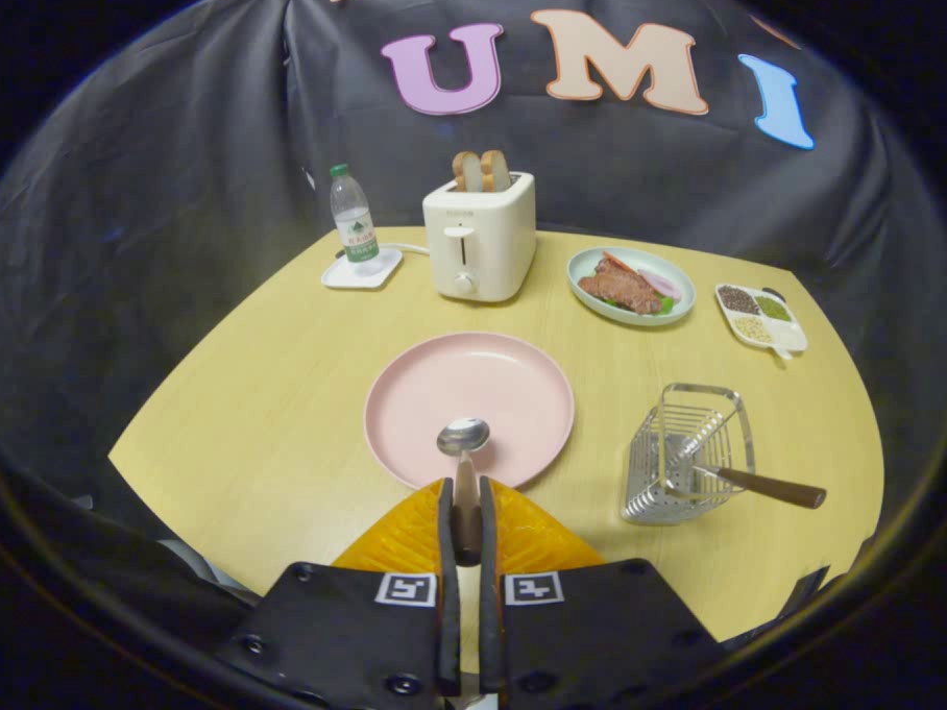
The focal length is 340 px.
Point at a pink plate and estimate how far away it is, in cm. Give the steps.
Location: (469, 374)
Edges: (365, 411), (572, 408)
Size in the image = sqrt((572 - 365)**2 + (411 - 408)**2) = 207 px
Physical size ~ 20.9 cm
Depth = focal length * physical size / size in the image = 340 * 20.9 / 207 = 34.3 cm
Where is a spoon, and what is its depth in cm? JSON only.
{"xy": [465, 435], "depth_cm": 25.7}
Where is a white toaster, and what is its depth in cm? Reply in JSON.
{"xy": [479, 221], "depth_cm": 38.6}
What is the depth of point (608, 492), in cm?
26.2
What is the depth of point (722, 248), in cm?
60.4
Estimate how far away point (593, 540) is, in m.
0.23
